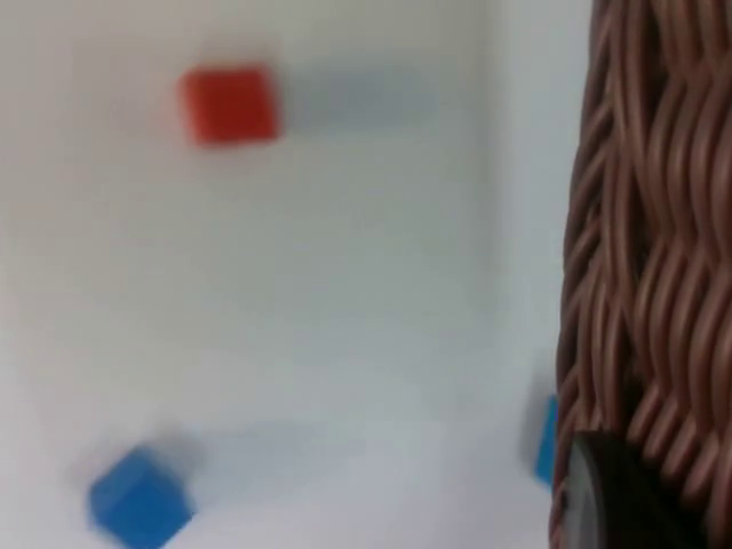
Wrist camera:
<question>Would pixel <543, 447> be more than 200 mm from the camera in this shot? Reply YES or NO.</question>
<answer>YES</answer>
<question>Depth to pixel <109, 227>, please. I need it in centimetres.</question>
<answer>28.1</answer>
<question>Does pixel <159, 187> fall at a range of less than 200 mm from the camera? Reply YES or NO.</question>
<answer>NO</answer>
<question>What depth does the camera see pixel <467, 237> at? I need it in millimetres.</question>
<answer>346</answer>
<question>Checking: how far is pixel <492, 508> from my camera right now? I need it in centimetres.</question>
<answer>38.2</answer>
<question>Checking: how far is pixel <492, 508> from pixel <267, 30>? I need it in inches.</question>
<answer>10.5</answer>
